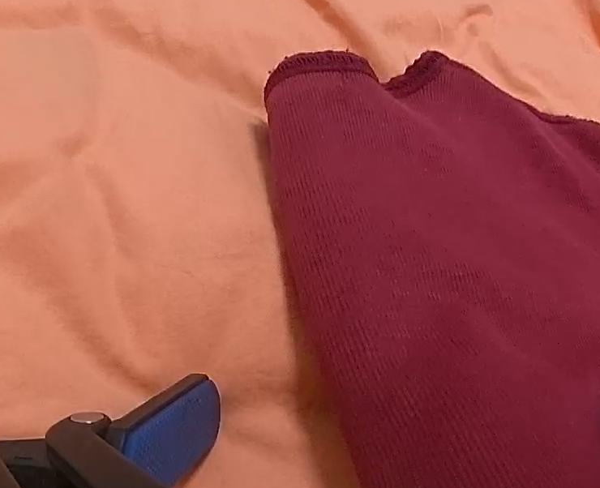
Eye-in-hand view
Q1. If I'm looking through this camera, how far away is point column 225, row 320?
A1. 0.154 m

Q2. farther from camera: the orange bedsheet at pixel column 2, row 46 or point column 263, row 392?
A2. the orange bedsheet at pixel column 2, row 46

